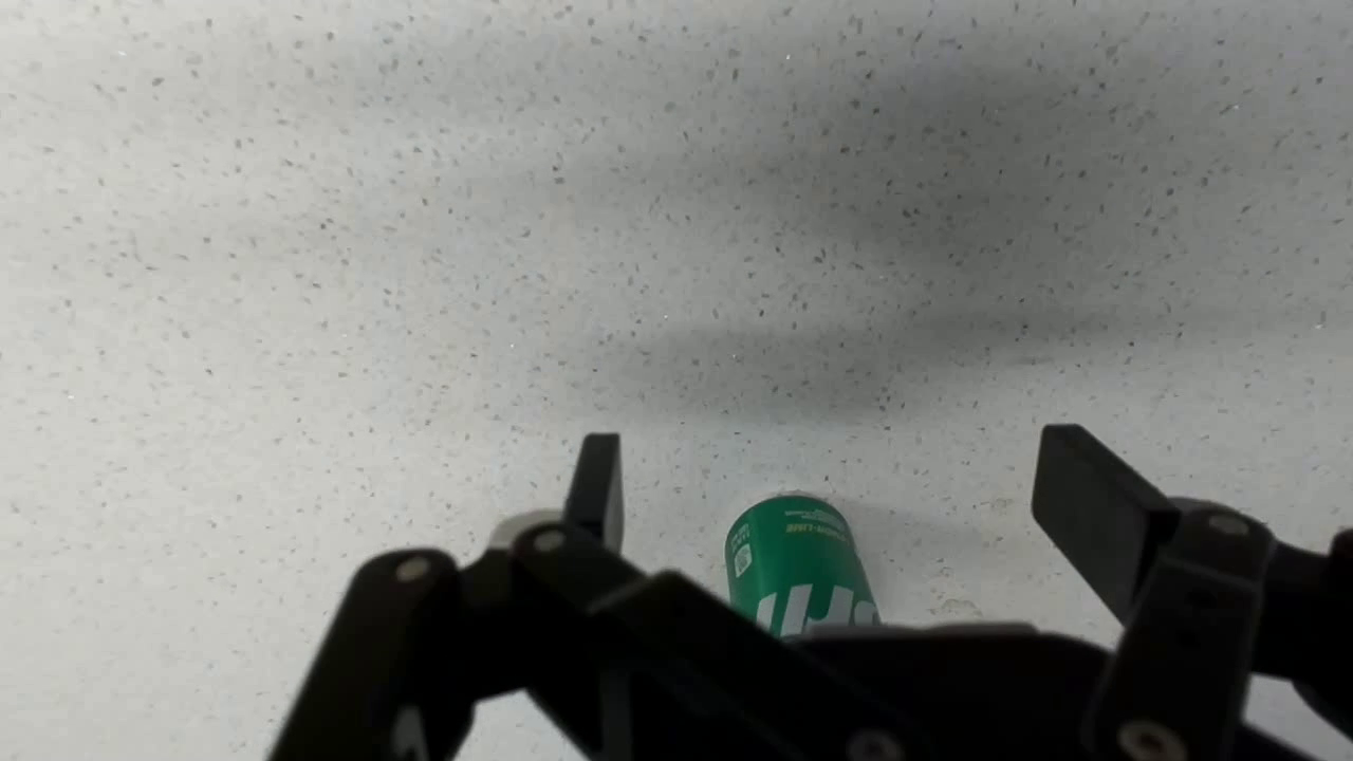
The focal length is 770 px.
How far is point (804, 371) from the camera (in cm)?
31.1
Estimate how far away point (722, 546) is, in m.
0.35
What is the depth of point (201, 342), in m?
0.30
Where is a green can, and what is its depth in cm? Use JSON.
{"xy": [796, 572], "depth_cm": 29.0}
